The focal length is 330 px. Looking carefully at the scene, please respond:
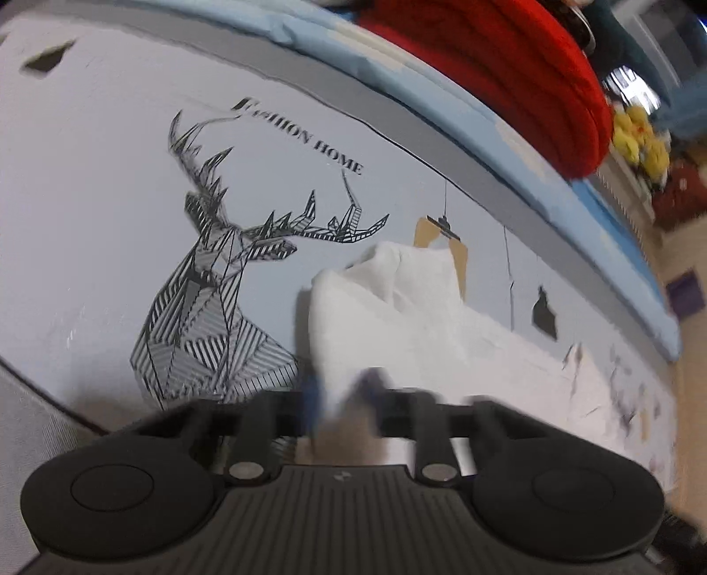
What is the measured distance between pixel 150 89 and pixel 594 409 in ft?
1.965

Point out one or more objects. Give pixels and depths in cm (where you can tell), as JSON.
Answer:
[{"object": "white garment", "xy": [397, 319]}, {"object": "pale blue quilt", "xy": [442, 101], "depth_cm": 38.2}, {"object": "folded red blanket", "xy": [507, 66], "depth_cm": 40.8}, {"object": "bed cover", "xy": [110, 199], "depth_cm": 15.9}]

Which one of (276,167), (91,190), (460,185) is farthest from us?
(460,185)

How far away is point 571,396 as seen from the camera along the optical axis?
301mm

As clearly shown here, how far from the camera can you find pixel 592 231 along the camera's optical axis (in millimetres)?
507

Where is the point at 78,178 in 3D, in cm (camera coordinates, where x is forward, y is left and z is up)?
(15.1, 17.5, 7.7)

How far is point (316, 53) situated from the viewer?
31.8 cm

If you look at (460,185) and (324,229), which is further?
(460,185)

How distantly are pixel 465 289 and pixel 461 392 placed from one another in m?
0.092

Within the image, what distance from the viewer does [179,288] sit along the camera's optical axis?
0.164 m

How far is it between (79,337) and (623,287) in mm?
838

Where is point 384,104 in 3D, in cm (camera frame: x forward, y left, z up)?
(34.1, -4.5, 22.7)

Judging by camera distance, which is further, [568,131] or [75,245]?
[568,131]

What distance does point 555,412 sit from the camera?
275 mm

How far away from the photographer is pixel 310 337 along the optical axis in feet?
0.560

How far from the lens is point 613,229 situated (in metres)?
0.713

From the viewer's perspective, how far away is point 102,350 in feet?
0.432

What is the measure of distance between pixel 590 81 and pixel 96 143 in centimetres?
68.1
